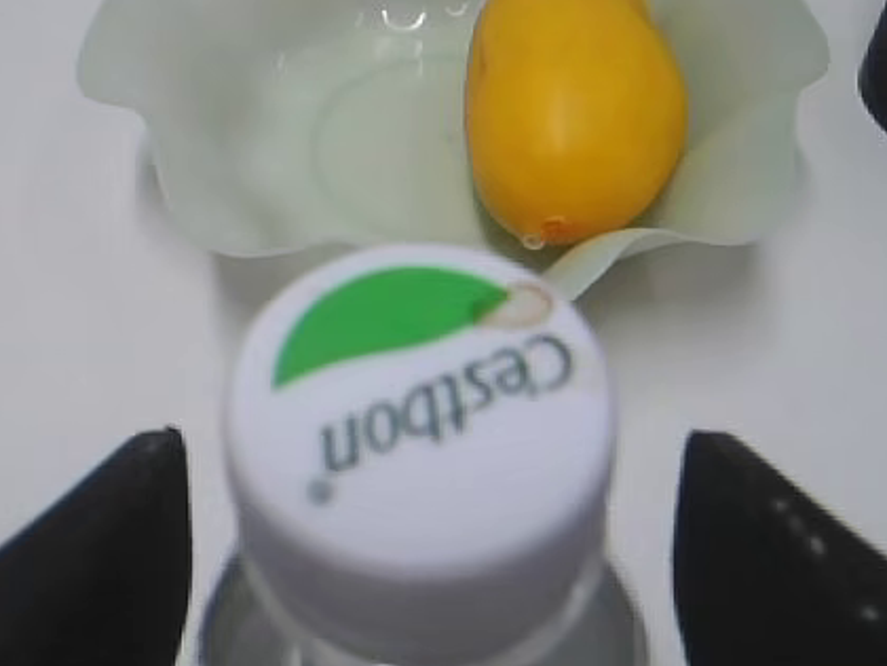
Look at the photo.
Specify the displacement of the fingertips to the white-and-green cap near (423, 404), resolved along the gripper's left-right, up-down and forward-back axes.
To get to the white-and-green cap near (423, 404): 0.1 cm to the left, 3.2 cm up and 2.5 cm back.
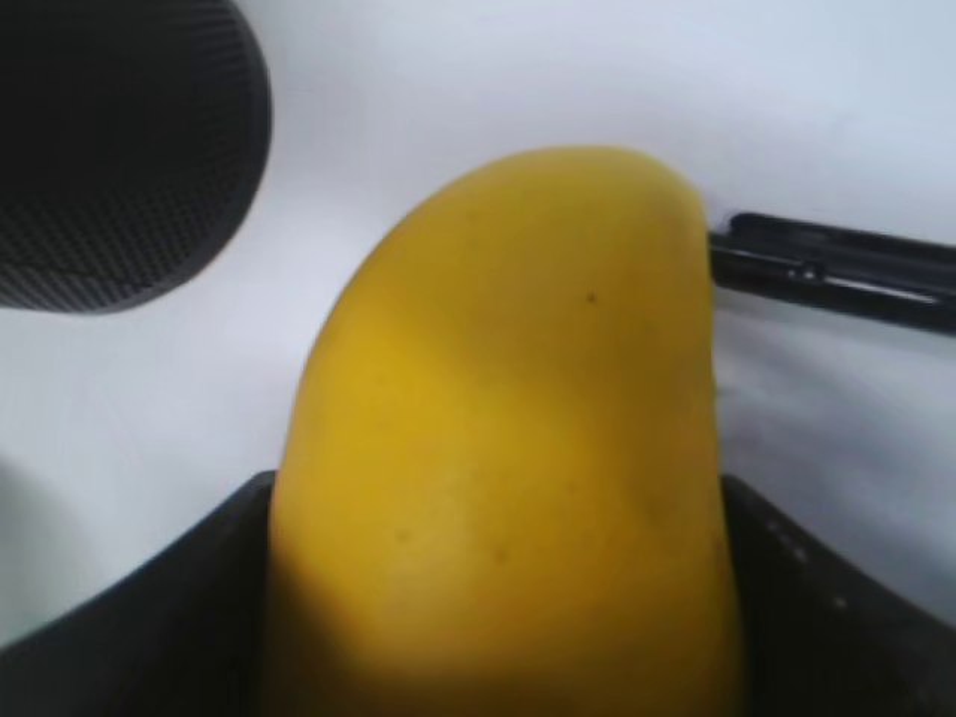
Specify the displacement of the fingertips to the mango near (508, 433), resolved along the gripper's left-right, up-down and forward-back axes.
To get to the mango near (508, 433): 0.1 cm to the right, 3.8 cm up and 3.1 cm back.
